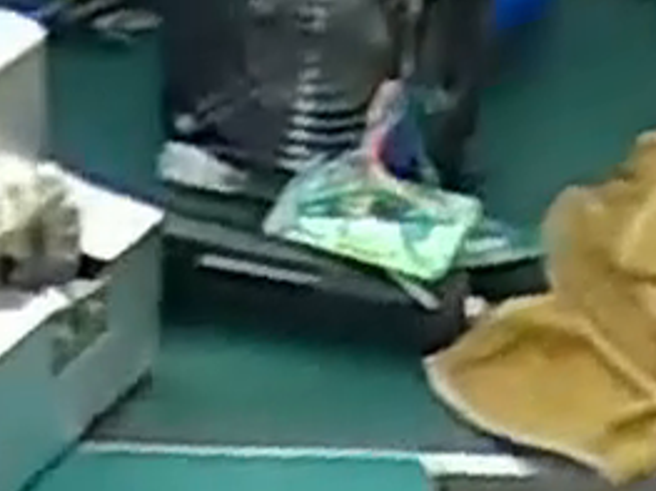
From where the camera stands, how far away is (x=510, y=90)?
38.44 inches

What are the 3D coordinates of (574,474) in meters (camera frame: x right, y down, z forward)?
(0.101, 0.094, 0.795)

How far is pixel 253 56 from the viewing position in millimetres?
919

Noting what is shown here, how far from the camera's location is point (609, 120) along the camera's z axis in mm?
1042

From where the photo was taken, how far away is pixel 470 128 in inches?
37.61

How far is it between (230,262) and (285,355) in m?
0.053

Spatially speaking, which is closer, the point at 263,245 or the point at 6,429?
the point at 6,429

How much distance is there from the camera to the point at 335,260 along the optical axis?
0.845 meters

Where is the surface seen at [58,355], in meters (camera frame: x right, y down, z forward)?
(-0.102, 0.042, 0.732)

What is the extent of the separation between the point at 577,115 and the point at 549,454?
28.6 cm

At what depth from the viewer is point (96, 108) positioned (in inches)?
40.16

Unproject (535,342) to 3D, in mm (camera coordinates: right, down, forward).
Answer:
(89, 42, 833)

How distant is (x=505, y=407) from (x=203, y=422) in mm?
124

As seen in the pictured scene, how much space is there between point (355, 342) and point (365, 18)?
0.166m

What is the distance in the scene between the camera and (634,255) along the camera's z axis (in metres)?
0.853

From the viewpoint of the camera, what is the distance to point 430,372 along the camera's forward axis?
2.671 ft

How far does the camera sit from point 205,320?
2.688ft

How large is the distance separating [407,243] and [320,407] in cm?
8.7

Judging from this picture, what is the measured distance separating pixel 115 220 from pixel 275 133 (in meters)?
0.195

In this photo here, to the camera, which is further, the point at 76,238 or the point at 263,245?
the point at 263,245
